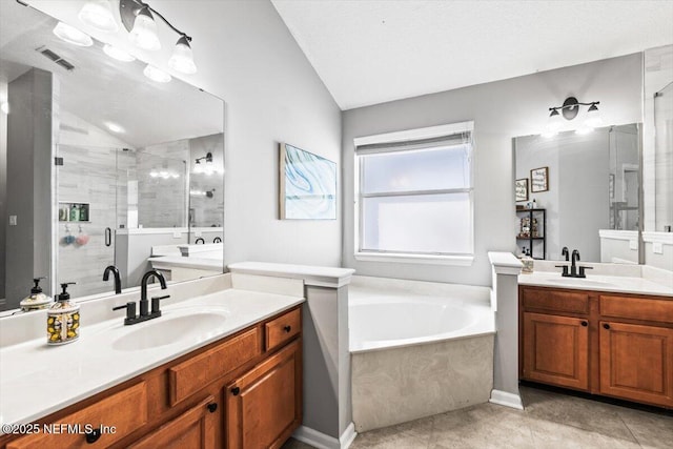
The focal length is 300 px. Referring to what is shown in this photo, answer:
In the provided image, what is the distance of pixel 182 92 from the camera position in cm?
171

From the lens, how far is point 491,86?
2824 mm

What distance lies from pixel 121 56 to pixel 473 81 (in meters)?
2.76

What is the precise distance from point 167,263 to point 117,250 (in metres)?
0.27

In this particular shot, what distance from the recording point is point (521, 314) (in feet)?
7.47

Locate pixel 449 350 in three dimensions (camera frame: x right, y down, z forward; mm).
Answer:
(756, 844, 2010)

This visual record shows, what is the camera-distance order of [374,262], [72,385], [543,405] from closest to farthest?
[72,385], [543,405], [374,262]

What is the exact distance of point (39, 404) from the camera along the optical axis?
698mm

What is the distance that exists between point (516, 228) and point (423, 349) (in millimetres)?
1561

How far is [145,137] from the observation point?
59.7 inches

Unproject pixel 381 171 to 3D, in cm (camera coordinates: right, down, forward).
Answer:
(51, -60, 341)

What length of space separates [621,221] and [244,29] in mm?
3293

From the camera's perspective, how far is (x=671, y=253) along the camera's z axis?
2094 mm

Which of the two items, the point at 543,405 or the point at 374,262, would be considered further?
the point at 374,262

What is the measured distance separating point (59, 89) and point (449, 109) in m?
2.92

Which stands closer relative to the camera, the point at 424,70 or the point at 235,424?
the point at 235,424

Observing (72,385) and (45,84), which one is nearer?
(72,385)

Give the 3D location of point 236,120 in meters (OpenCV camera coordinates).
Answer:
(-0.68, -0.70, 2.03)

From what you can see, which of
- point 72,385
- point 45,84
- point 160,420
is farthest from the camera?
point 45,84

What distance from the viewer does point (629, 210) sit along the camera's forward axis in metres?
2.45

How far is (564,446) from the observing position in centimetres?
169

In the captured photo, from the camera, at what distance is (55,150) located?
3.91 feet

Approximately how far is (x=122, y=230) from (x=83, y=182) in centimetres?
26
